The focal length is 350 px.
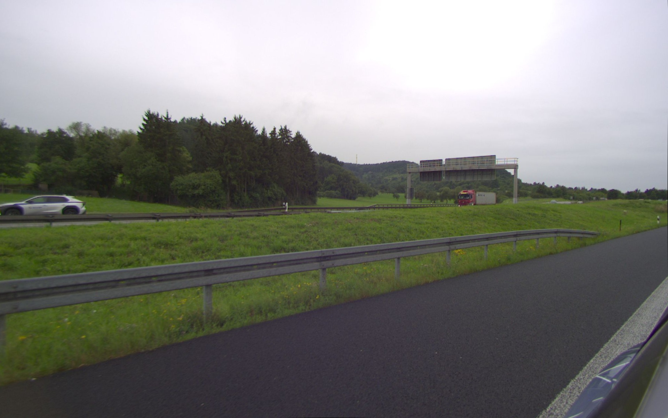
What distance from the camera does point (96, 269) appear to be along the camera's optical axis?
6728 millimetres

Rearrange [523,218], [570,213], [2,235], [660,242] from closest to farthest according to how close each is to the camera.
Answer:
[2,235] → [660,242] → [523,218] → [570,213]

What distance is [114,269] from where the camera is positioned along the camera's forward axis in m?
6.85

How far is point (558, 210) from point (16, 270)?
38917 millimetres

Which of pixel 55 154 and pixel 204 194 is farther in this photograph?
pixel 55 154

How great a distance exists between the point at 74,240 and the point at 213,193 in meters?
51.3

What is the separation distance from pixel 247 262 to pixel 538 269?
22.9 ft

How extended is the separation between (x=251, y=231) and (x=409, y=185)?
60319 mm

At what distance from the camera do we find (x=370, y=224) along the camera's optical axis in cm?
1397

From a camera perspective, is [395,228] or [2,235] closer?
[2,235]

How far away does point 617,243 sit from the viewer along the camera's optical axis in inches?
584

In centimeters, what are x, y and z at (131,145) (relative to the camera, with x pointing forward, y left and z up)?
(6092, 3492, 1018)

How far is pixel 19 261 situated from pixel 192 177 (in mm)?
55571

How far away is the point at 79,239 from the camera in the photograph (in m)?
8.16

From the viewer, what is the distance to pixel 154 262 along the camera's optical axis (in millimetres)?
7379

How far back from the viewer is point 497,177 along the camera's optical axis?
5783 centimetres

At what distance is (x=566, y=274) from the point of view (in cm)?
776

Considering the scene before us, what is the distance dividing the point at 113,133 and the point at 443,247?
8054cm

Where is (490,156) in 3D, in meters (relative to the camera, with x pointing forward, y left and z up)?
(58.54, -27.21, 7.90)

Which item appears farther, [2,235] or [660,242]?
[660,242]

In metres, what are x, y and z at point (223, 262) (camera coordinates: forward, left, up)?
(8.02, 2.45, -1.28)

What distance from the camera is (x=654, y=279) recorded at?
720cm

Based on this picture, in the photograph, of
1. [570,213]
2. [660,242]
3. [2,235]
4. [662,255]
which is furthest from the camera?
[570,213]
